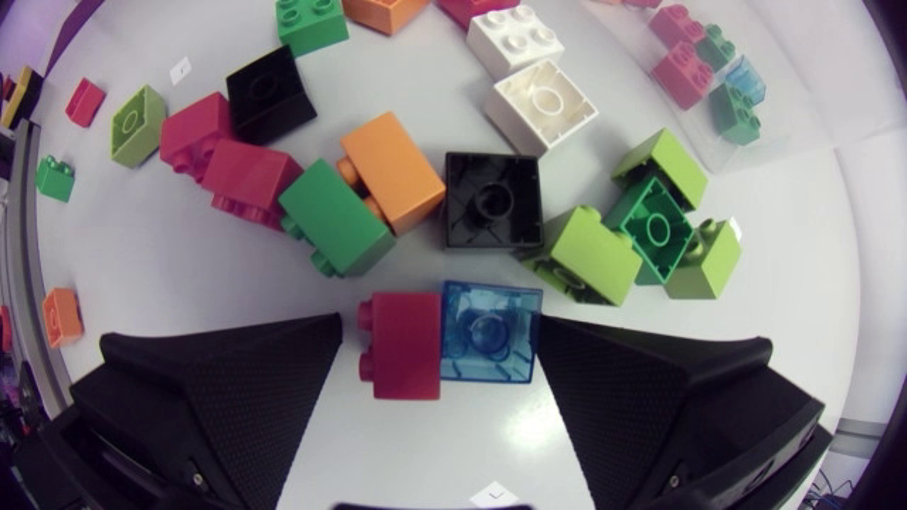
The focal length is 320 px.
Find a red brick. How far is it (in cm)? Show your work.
Location: (404, 344)
Opposite edges: (366, 346), (441, 346)
Apparent size = 441 - 366 = 75 px
Actual size ≈ 2.1 cm
Distance from the camera = focal length * actual size / apparent size = 320 * 2.1 / 75 = 9.0 cm
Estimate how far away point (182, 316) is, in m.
0.11
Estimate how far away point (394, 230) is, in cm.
10.2
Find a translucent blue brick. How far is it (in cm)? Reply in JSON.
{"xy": [493, 330], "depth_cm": 9.5}
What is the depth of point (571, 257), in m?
0.09
